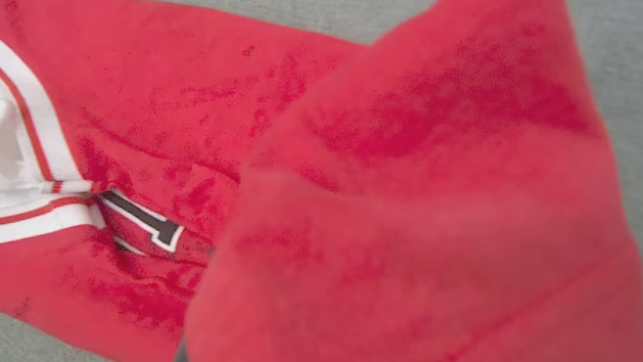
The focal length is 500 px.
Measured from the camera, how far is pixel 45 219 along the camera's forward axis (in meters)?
0.21

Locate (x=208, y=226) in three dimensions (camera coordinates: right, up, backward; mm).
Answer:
(-44, -17, -188)

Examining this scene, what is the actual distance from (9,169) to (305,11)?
0.15 m

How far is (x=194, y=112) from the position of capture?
7.77 inches

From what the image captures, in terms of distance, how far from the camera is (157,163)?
200mm

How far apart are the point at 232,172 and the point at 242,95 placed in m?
0.03

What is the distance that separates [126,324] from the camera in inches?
7.51

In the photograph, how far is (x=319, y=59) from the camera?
18.9 centimetres

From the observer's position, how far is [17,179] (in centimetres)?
21.4

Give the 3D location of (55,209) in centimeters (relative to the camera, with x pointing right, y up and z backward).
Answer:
(-11.5, -1.2, -20.6)

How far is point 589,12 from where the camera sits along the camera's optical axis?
17.7cm

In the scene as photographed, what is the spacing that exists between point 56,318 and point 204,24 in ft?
0.46

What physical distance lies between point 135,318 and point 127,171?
61 mm

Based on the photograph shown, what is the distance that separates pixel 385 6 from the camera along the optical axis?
0.649ft

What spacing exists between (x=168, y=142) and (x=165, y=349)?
8.2cm

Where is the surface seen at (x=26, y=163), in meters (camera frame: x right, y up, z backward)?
(-0.136, 0.009, -0.218)

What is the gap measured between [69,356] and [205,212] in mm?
98

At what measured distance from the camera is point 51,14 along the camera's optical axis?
0.772ft
